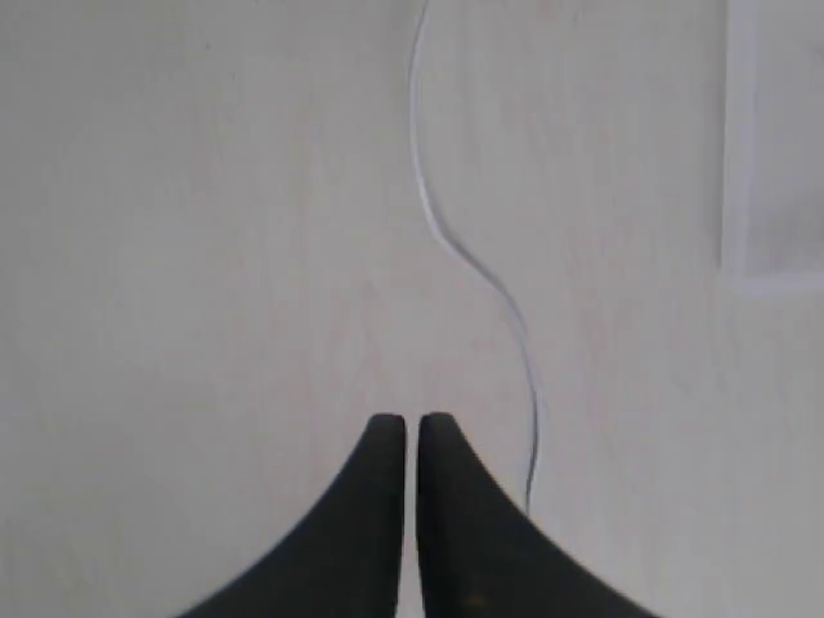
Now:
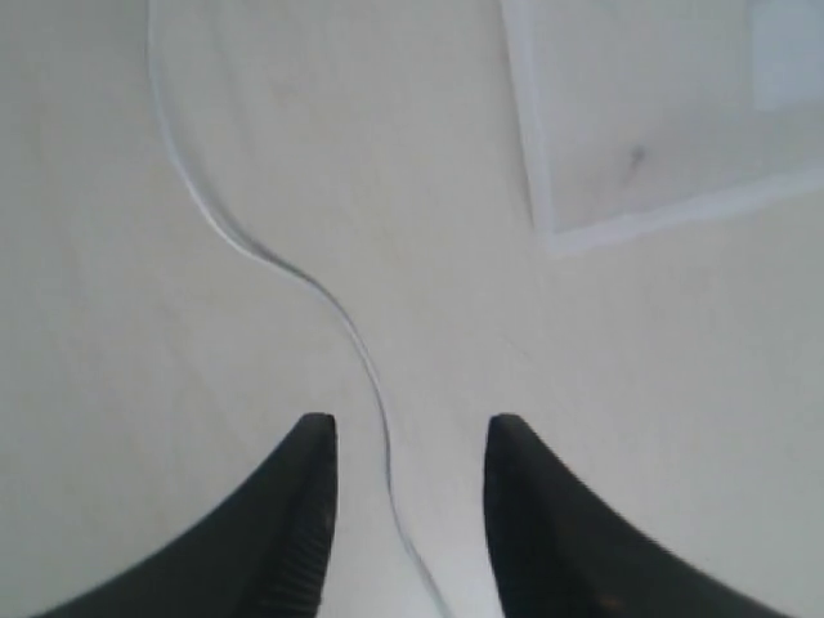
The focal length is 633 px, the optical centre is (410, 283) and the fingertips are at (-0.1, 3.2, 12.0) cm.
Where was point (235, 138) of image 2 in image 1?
[457, 143]
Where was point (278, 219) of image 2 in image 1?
[478, 220]
